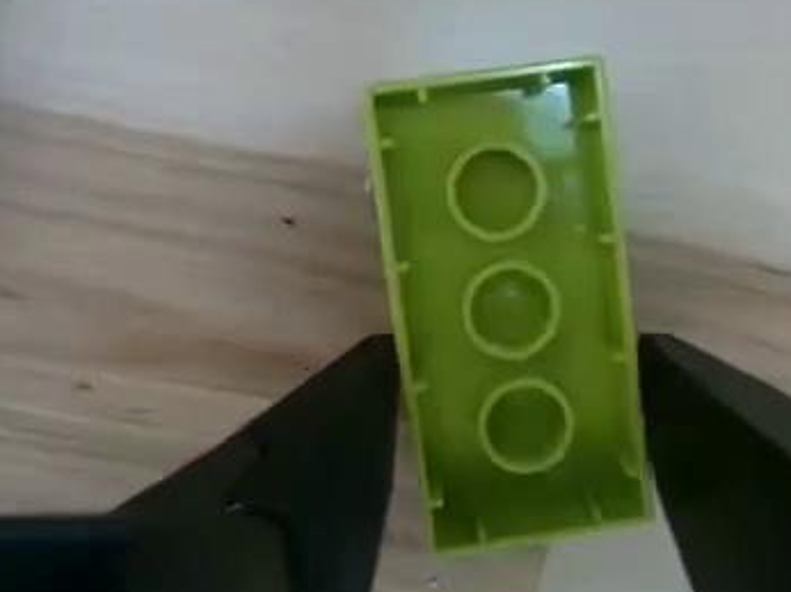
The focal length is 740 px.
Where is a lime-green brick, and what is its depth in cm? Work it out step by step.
Position in the image: (492, 138)
Endpoints: (482, 73), (538, 538)
Size in the image = √((538 − 482)² + (538 − 73)²) = 468 px
Physical size ≈ 6.2 cm
Depth = focal length × physical size / size in the image = 740 × 6.2 / 468 = 9.8 cm
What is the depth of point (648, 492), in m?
0.10
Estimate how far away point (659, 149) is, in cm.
11.1
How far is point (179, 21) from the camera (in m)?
0.11
